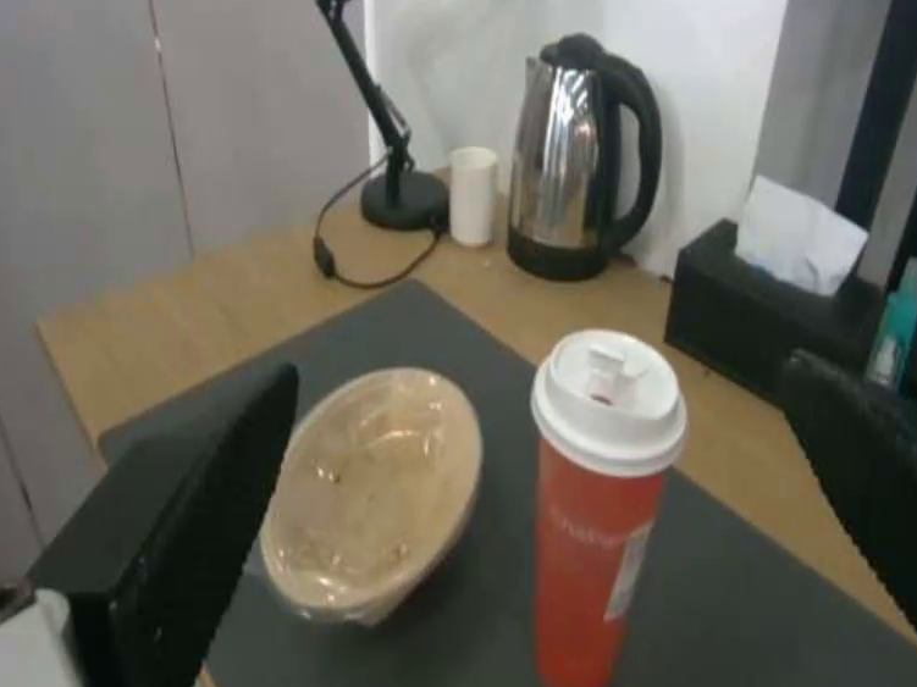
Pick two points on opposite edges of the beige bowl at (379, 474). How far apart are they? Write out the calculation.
True span ~ 20.1 cm
Endpoints: (333, 619), (414, 369)
Span in pixels = sqrt((414 - 333)**2 + (619 - 369)**2) = 263 px
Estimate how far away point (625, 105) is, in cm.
73.4
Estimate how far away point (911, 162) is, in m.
1.098
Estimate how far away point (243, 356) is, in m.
0.663
